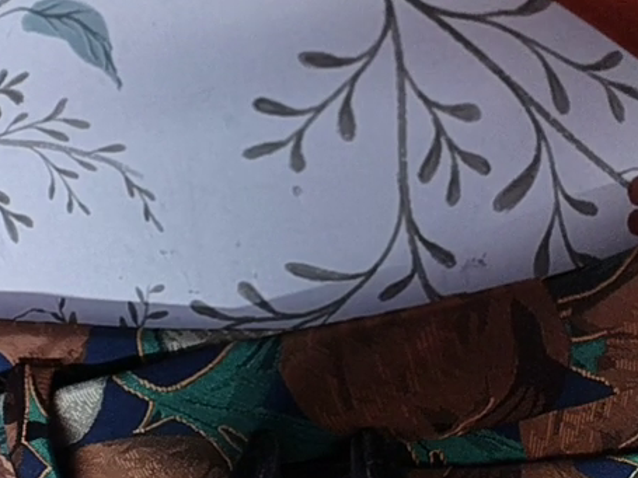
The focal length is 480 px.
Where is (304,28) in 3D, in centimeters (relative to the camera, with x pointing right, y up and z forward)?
(-0.2, 3.5, 7.5)

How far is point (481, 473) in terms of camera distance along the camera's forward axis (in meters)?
0.093

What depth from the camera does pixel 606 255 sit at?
8.3 cm

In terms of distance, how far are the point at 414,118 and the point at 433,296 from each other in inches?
1.29

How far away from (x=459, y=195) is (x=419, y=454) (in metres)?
0.055

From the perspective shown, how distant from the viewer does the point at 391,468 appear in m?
0.077

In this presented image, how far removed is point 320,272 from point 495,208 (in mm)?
34

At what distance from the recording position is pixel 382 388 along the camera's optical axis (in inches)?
3.47

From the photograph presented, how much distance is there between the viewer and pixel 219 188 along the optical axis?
0.276 ft

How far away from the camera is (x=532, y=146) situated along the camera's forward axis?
3.08 inches

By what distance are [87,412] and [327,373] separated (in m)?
0.056

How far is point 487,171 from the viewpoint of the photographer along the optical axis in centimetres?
8.0

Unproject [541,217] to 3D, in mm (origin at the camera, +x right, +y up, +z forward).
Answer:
(41, 3, 82)

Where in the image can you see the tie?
(448, 362)

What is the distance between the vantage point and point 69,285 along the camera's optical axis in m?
0.093
